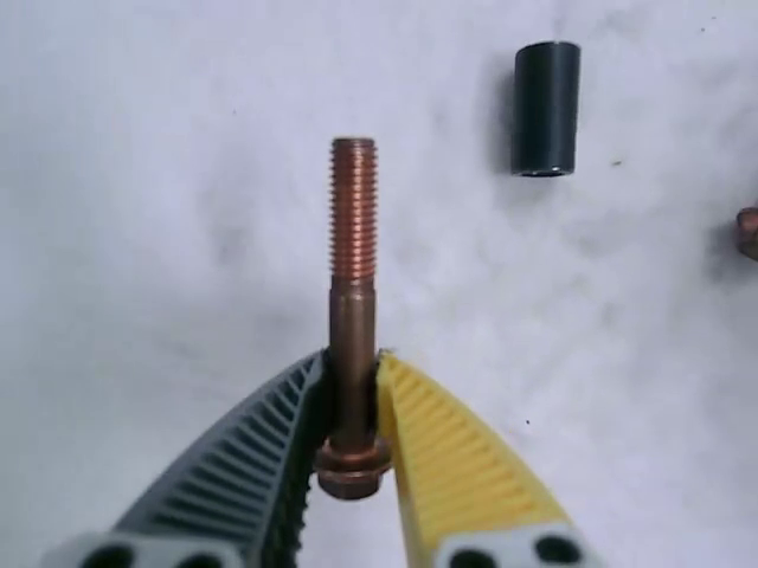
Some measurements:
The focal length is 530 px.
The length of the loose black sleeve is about 0.036 metres.
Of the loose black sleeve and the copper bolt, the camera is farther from the loose black sleeve.
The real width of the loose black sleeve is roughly 0.017 metres.
